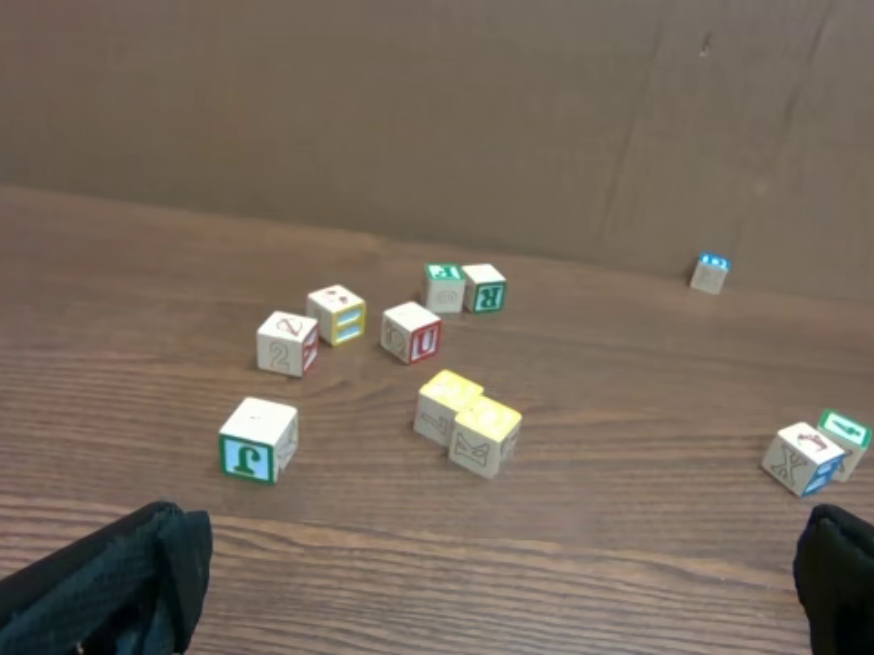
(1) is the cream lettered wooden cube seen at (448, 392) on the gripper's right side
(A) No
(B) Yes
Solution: (A)
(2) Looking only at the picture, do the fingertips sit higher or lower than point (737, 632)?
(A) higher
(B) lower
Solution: (A)
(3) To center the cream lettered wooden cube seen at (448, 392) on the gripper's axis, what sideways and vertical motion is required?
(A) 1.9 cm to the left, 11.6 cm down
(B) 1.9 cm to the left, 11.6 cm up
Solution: (A)
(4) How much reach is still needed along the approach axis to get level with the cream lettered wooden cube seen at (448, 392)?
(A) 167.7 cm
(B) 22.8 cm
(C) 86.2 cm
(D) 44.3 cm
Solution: (B)
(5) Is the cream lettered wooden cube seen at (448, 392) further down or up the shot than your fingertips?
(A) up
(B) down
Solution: (A)
